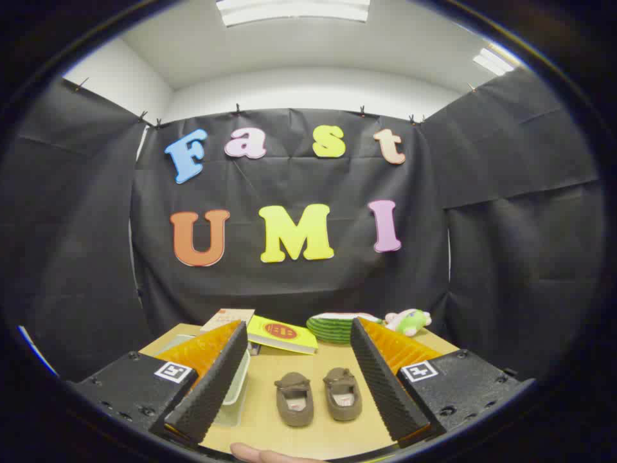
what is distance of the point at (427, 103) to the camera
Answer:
approximately 1226 mm
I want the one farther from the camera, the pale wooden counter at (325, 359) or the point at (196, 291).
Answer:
the point at (196, 291)
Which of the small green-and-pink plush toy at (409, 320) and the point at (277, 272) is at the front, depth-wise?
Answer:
the small green-and-pink plush toy at (409, 320)
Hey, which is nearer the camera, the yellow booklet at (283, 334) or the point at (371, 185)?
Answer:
the yellow booklet at (283, 334)
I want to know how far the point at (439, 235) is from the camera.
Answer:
approximately 1014 mm
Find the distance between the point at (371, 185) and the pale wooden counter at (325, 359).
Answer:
approximately 973 mm
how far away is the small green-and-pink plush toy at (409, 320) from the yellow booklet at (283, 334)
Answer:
approximately 461 mm
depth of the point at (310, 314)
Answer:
approximately 925 mm
